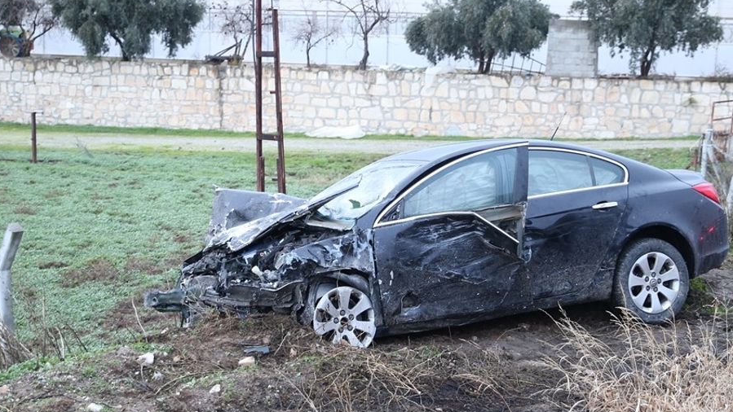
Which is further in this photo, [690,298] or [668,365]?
[690,298]

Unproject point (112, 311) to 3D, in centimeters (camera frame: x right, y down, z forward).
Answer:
(-262, 109, 971)

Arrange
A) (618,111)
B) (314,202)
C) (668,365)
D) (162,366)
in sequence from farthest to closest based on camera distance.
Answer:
(618,111) → (314,202) → (162,366) → (668,365)

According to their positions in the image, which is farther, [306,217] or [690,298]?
[690,298]

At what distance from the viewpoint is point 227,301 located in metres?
6.79

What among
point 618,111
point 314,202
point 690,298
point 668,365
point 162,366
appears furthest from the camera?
point 618,111

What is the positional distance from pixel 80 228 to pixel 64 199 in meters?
2.68

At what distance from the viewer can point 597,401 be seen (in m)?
4.83

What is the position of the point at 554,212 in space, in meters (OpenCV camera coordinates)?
(1.45, 0.05, 7.16)

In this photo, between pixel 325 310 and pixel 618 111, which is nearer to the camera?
pixel 325 310

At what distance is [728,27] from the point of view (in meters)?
33.6

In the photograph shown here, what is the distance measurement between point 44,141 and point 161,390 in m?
22.1

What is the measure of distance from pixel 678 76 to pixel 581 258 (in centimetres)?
2480

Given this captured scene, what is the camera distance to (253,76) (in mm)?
28318

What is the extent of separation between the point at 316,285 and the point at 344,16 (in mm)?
29366

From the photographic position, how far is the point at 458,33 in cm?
3101

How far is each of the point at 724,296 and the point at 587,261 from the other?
6.97ft

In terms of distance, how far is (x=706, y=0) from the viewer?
29.7 m

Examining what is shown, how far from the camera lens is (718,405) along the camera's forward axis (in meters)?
4.37

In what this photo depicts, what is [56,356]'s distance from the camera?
6361 millimetres

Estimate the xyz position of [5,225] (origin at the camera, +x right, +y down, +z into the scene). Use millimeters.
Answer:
(-5292, 285, 13917)

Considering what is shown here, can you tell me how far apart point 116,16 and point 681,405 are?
98.4 ft

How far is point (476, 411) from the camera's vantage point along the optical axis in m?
5.42
